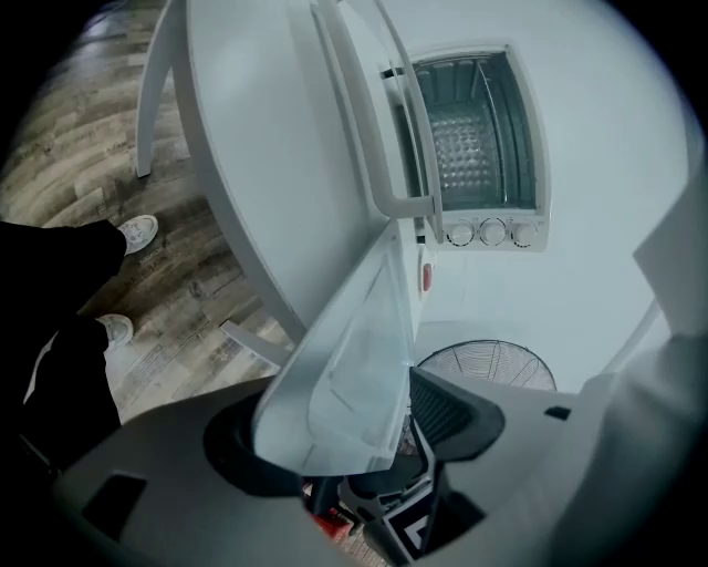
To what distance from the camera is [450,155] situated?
0.37 m

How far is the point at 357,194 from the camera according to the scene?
131 mm

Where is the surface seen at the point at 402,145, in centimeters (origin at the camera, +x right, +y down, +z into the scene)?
(8.5, -26.2, 24.9)

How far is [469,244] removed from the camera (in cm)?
28.6

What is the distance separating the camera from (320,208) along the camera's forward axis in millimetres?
96

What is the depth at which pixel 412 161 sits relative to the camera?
26.5cm

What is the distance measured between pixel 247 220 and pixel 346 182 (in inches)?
3.40

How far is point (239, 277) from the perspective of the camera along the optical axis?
68.0cm

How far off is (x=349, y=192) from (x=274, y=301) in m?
0.10

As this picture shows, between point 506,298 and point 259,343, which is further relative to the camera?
point 506,298

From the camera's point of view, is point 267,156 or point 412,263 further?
point 412,263

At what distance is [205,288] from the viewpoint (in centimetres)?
54.7

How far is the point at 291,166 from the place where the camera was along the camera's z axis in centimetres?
7.5

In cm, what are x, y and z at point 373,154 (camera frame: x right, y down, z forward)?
(1.3, -10.4, 11.0)

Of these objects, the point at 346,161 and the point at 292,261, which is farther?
the point at 346,161

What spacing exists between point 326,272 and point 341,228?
33 millimetres

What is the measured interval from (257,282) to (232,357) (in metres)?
0.83

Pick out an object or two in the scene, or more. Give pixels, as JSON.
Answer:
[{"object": "wire rack", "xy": [491, 360]}]
